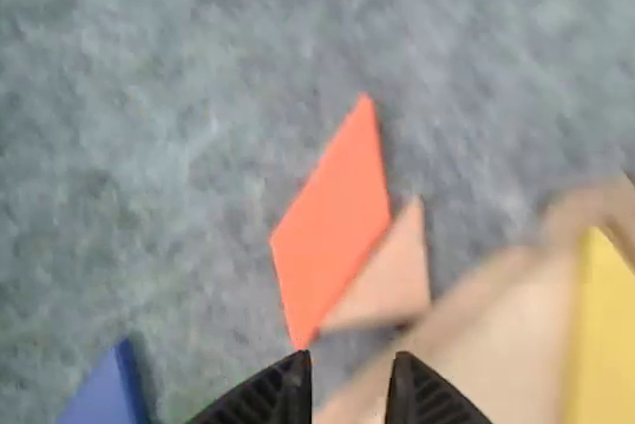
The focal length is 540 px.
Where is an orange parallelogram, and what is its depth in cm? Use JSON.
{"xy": [333, 224], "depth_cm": 15.6}
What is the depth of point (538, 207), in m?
0.166
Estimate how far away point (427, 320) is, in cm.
17.1
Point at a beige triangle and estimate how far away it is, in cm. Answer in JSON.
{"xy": [383, 285], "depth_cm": 16.1}
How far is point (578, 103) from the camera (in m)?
0.161
